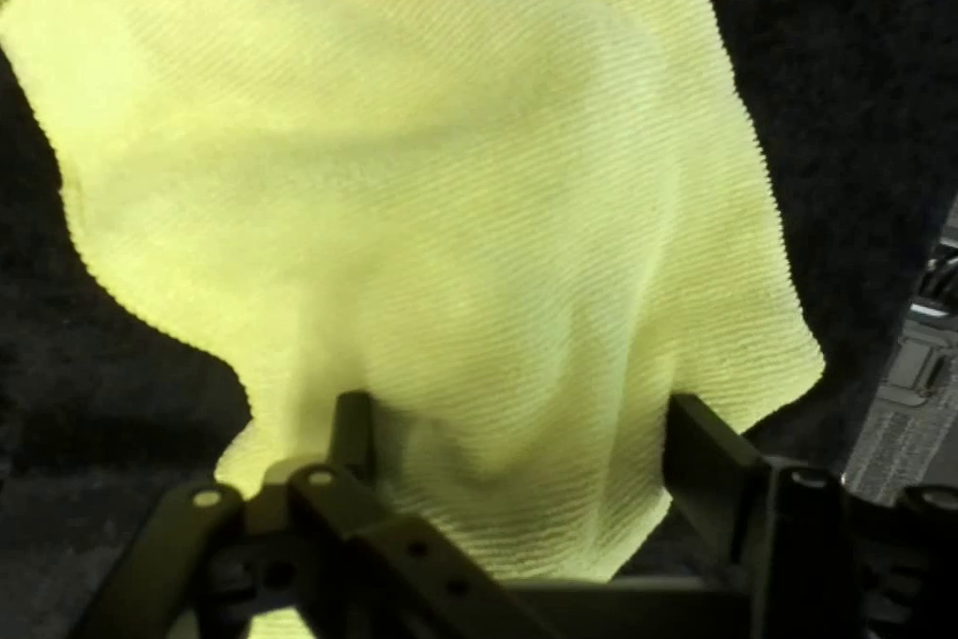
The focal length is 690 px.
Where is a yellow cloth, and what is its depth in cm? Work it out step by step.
Position in the image: (418, 191)
Edges: (100, 285), (791, 285)
Span in pixels = 791 − 100 = 691 px
Actual span ≈ 16.1 cm
Depth = focal length × actual span ÷ span in pixels = 690 × 16.1 ÷ 691 = 16.1 cm
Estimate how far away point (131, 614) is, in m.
0.087
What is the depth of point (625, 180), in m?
0.150
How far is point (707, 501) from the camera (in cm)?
14.2
